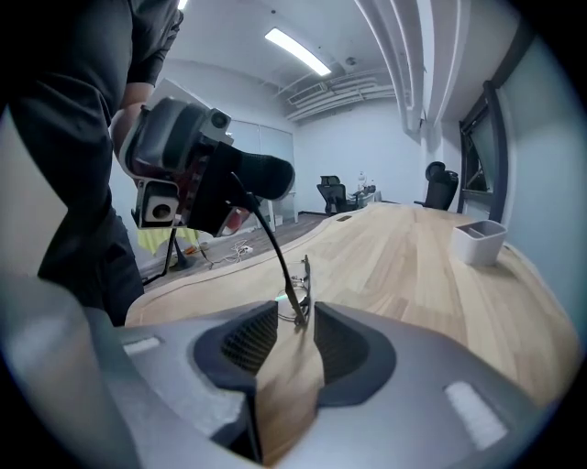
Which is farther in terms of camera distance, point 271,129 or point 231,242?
point 271,129

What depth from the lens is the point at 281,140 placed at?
10.827 feet

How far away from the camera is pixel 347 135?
2.741 m

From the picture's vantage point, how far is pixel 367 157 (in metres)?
2.648

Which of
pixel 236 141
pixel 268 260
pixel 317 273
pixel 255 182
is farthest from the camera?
pixel 236 141

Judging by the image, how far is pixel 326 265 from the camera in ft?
0.851

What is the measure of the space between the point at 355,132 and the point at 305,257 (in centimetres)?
359.4

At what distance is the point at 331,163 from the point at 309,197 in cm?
115.0

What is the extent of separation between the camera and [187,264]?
5.873 ft

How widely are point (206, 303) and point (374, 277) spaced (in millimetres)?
274

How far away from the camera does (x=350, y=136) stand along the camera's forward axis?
2.710 metres

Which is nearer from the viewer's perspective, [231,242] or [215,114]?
[215,114]

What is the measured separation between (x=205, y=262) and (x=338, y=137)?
3.814 m

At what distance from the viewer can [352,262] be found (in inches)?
10.16

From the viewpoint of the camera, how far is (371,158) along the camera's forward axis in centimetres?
261.1

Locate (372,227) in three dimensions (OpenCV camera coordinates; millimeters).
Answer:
(269, -20, 442)

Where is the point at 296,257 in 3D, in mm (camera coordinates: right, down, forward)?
(4, 53, 295)

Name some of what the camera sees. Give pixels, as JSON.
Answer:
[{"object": "small white container", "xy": [481, 241]}]
